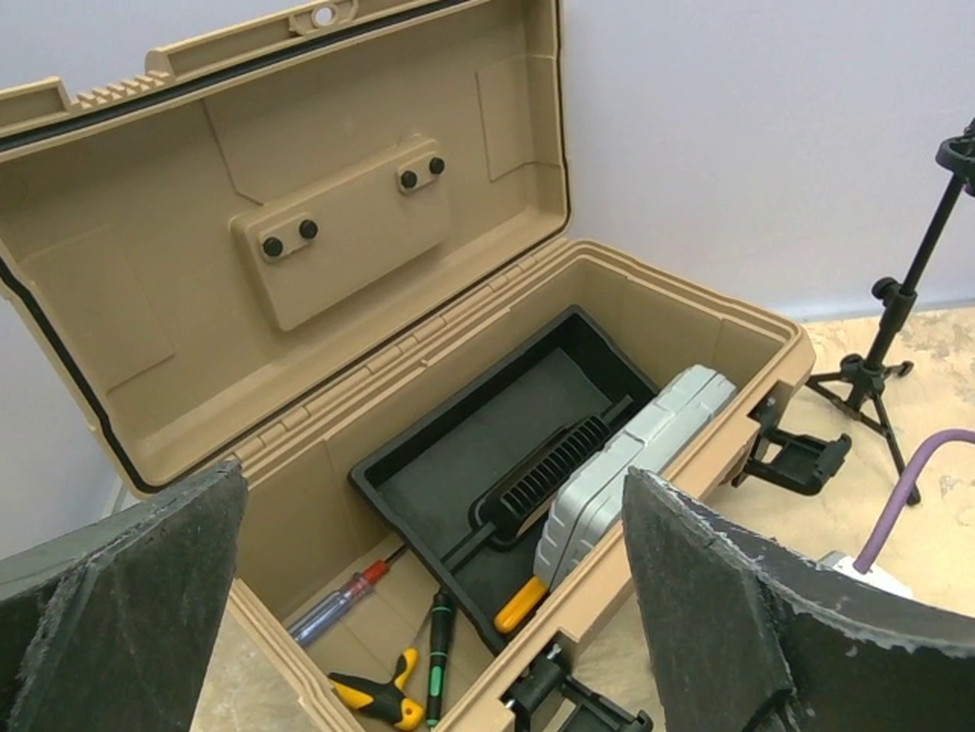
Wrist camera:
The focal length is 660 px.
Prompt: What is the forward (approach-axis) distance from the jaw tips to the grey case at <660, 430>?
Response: 20.5 cm.

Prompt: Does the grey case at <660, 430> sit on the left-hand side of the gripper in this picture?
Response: Nope.

